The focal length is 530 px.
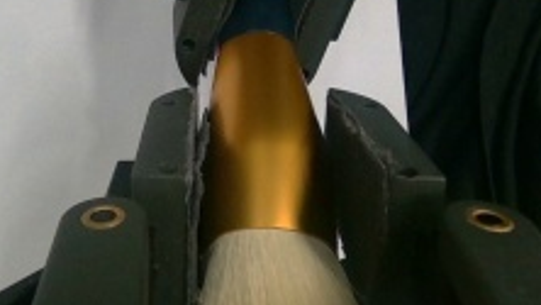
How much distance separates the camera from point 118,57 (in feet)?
0.530

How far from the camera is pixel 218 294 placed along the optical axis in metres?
0.068

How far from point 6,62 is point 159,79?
0.047 m

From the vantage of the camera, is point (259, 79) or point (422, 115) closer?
point (259, 79)

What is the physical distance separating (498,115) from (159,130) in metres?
0.287

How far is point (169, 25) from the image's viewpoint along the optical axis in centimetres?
16.8

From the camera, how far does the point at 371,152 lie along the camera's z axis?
0.075 metres

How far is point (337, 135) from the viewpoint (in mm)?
88

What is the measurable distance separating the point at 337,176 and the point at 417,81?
0.264 metres

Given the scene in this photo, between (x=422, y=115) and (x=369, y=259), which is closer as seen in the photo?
(x=369, y=259)

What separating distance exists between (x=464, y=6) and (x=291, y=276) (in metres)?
0.333

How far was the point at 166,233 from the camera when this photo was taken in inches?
2.66

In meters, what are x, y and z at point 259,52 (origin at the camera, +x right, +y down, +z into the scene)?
(-0.002, -0.018, 0.095)

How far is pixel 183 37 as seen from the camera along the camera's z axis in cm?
11.3

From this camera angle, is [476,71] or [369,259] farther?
[476,71]

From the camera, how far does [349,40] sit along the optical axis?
0.632ft

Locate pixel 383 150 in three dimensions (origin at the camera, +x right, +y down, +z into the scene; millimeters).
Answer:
(15, -1, 76)
